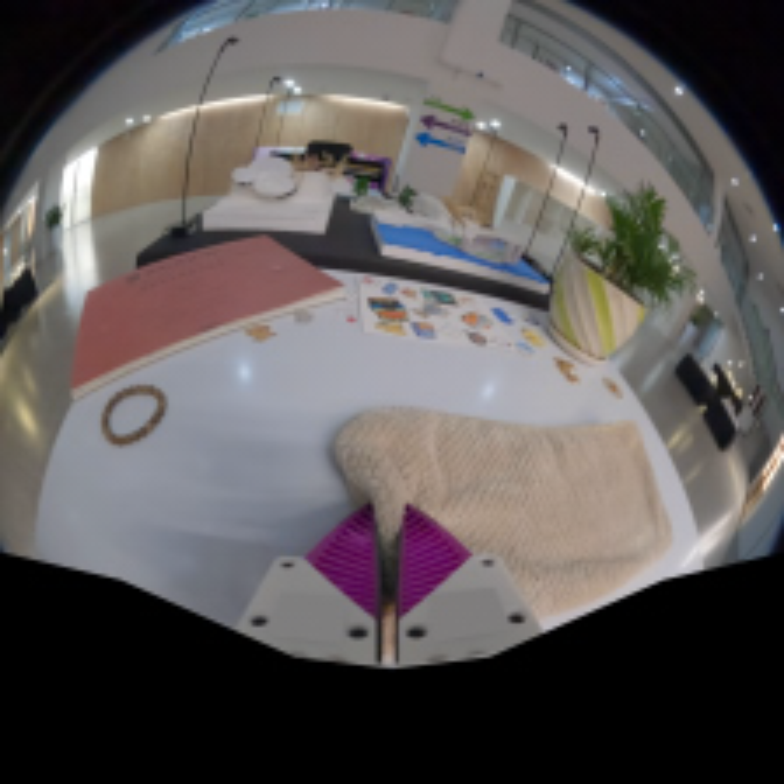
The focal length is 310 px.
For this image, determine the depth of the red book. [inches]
About 10.7 inches
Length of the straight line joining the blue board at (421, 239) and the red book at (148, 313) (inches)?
About 24.3 inches
